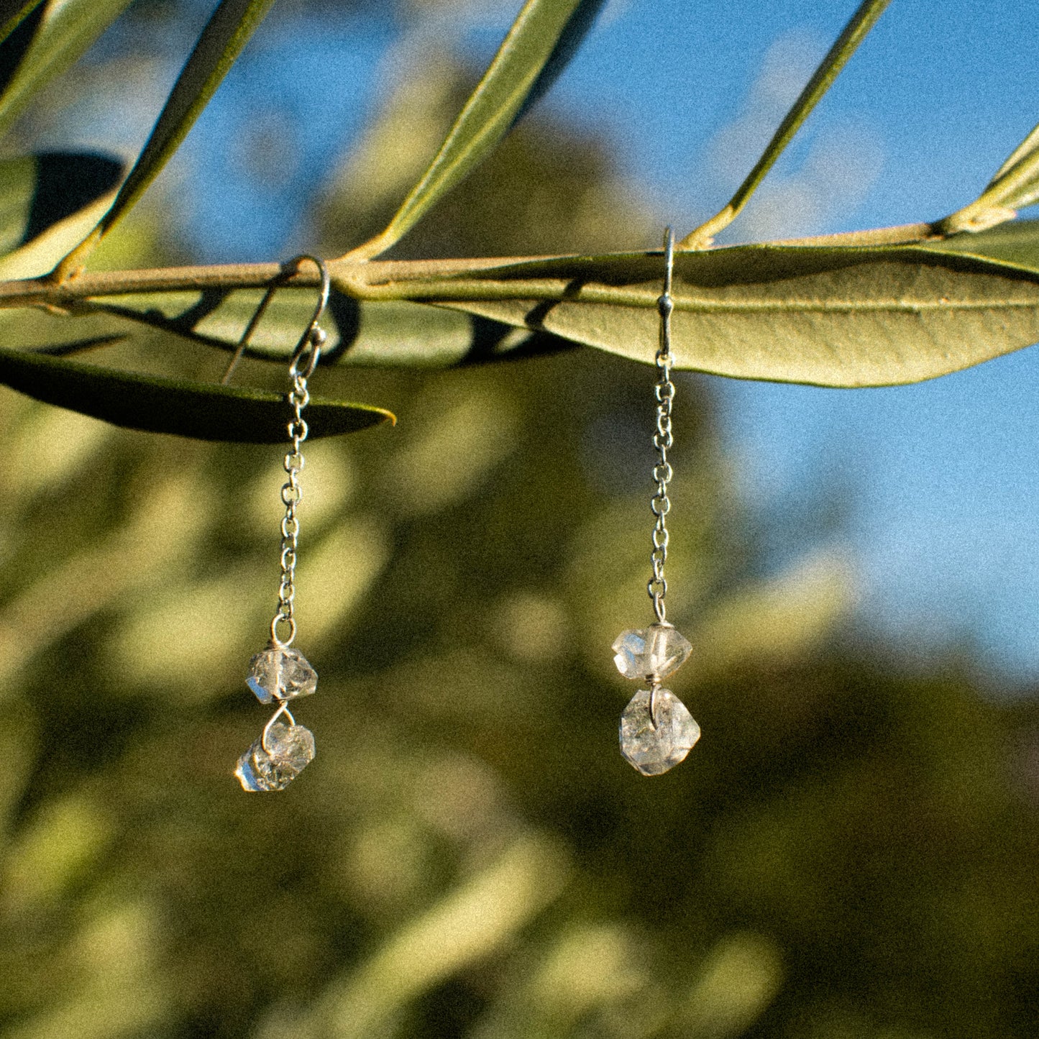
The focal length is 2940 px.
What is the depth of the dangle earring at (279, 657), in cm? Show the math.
Edge pixels: (282, 271), (265, 790)
Actual size ≈ 5.5 cm
Apparent size = √((282 − 265)² + (790 − 271)²) = 519 px
Depth = focal length × actual size ÷ apparent size = 2940 × 5.5 ÷ 519 = 31.2 cm
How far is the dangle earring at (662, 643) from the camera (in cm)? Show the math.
Edge pixels: (665, 240), (693, 747)
Actual size ≈ 5.4 cm
Apparent size = √((693 − 665)² + (747 − 240)²) = 508 px
Depth = focal length × actual size ÷ apparent size = 2940 × 5.4 ÷ 508 = 31.3 cm
